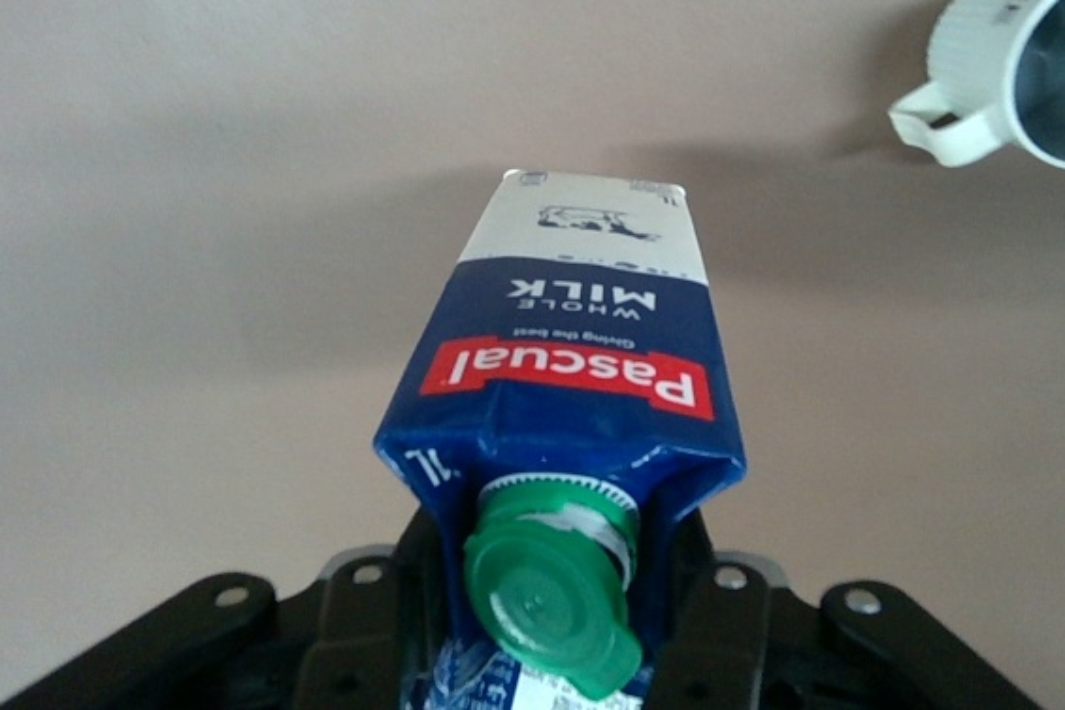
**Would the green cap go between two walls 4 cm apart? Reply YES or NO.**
YES

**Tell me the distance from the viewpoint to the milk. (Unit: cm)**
15.6 cm

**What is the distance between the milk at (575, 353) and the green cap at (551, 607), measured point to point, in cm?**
5.1 cm

